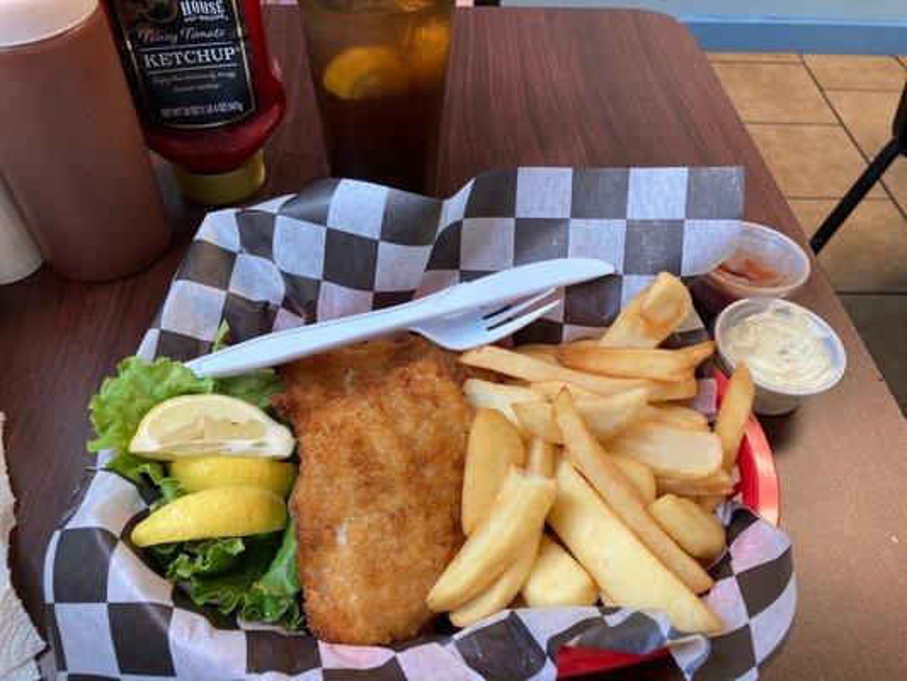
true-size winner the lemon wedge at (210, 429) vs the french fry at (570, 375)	french fry
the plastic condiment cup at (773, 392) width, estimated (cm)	5
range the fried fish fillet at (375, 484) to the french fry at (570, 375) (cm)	9
